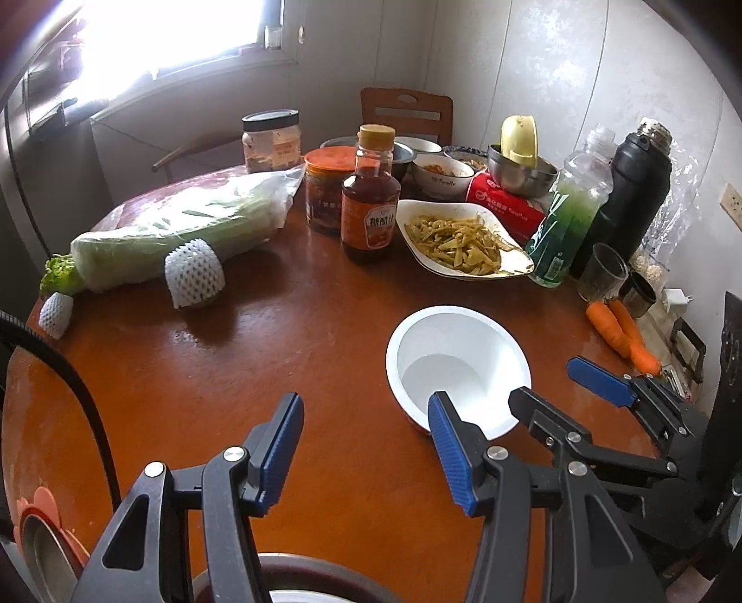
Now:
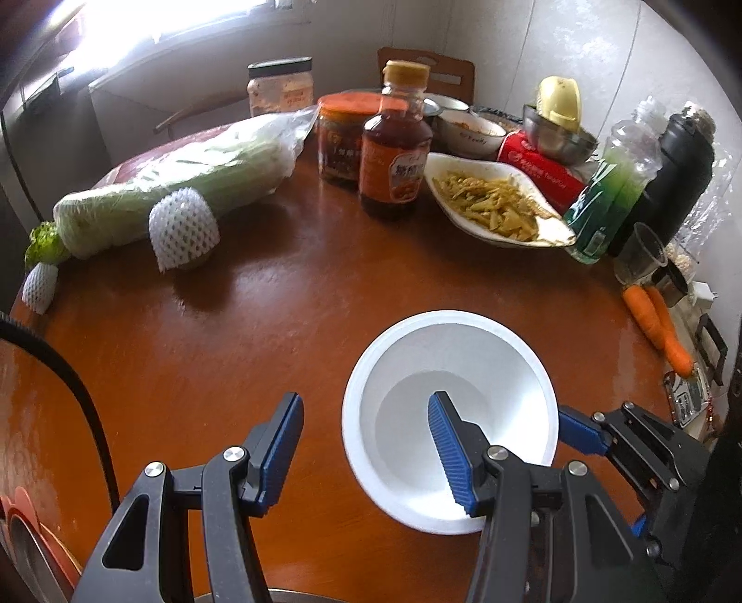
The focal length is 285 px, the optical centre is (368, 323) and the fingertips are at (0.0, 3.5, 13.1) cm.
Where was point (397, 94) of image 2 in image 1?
[369, 156]
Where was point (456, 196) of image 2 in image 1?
[425, 238]
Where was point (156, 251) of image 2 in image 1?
[171, 291]
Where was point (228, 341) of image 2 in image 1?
[236, 366]
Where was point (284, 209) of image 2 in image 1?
[278, 255]
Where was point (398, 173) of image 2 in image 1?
[372, 224]
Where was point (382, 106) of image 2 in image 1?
[358, 165]
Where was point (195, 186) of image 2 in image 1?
[203, 236]
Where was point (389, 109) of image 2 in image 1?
[364, 167]
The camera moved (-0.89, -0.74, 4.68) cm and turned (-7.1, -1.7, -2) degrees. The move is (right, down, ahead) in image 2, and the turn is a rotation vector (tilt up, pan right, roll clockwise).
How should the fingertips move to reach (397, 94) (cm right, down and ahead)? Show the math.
In image 1: (369, 156)
Lens distortion: too large to triangulate
Depth by eye ≈ 17.1 cm
Right of the camera ≈ 2.3 cm
Down from the camera ≈ -18.1 cm
Offset = (right, down, depth) - fingertips = (2.3, -18.1, 17.1) - (0.0, 3.5, 13.1) = (2.3, -21.6, 4.0) cm
If I closed now, would that point be between the fingertips? no
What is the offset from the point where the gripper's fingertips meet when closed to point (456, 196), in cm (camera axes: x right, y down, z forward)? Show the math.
In image 1: (425, 238)
Lens distortion: too large to triangulate
Depth by eye ≈ 27.3 cm
Right of the camera ≈ 9.4 cm
Down from the camera ≈ -13.6 cm
Offset = (right, down, depth) - fingertips = (9.4, -13.6, 27.3) - (0.0, 3.5, 13.1) = (9.4, -17.1, 14.2) cm
If I closed now, would that point be between the fingertips? no
